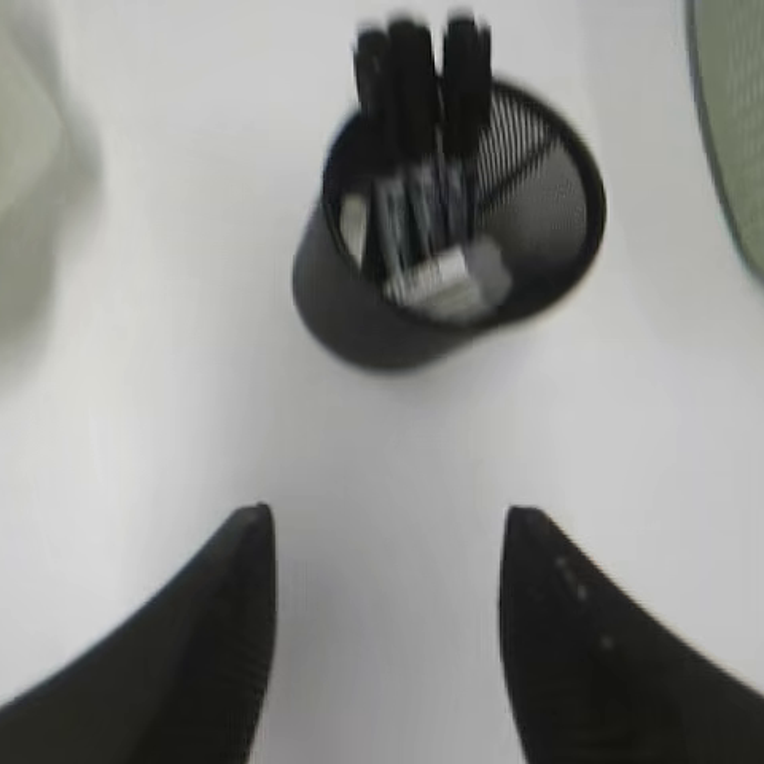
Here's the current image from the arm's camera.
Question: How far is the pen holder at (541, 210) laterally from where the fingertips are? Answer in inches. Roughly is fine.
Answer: Right 2 inches.

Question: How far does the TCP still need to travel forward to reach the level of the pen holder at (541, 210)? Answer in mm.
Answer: 144 millimetres.

